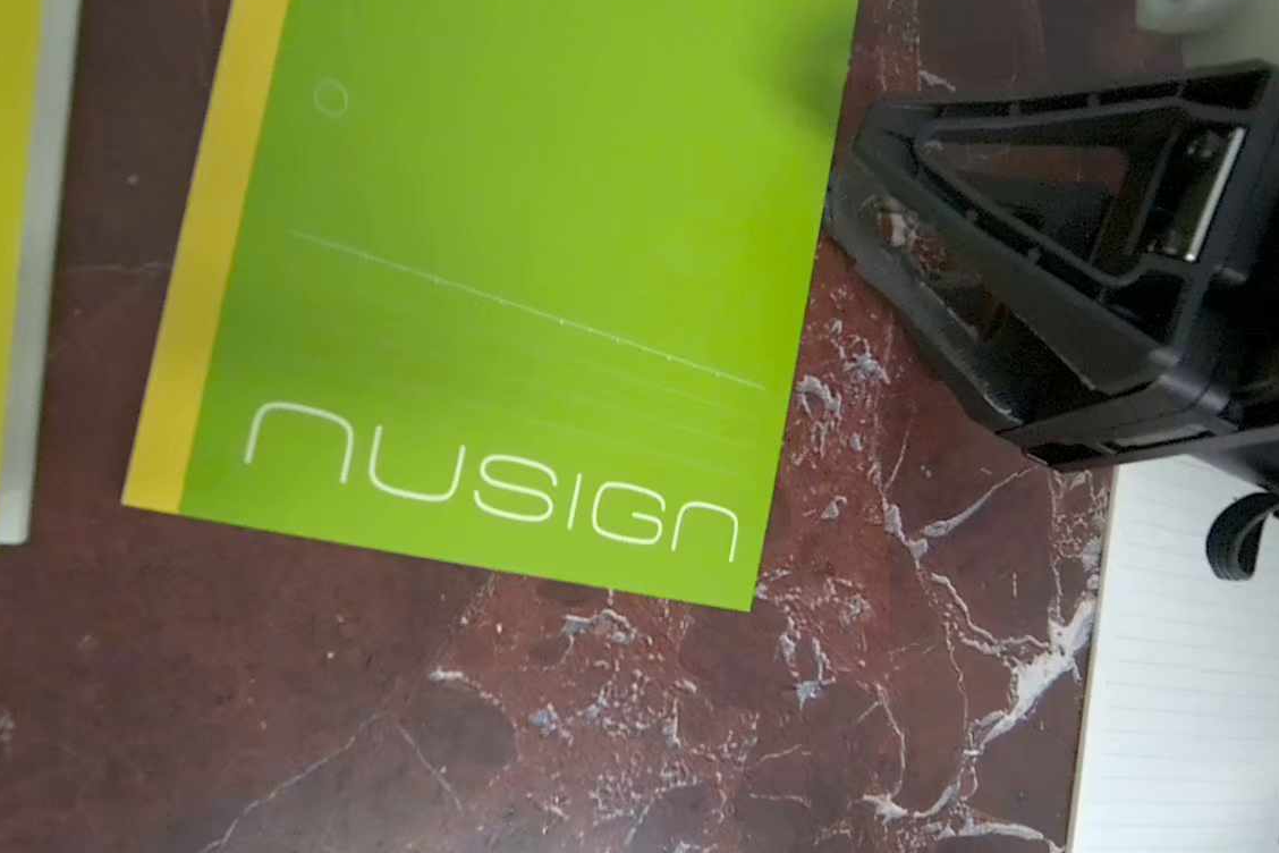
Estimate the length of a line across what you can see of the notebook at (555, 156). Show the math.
Physical size: about 15.4 cm
Opposite edges: (212, 96), (821, 203)
Apparent size = sqrt((821 - 212)^2 + (203 - 96)^2) = 618 px
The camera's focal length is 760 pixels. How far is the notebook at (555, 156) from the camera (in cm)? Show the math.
Distance from the camera = focal length * physical size / apparent size = 760 * 15.4 / 618 = 18.9 cm
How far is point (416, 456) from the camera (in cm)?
16.8
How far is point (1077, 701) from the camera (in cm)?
27.2
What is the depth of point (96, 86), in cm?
14.3
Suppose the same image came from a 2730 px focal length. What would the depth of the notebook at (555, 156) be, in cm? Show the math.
Distance from the camera = focal length * physical size / apparent size = 2730 * 15.4 / 618 = 68.0 cm
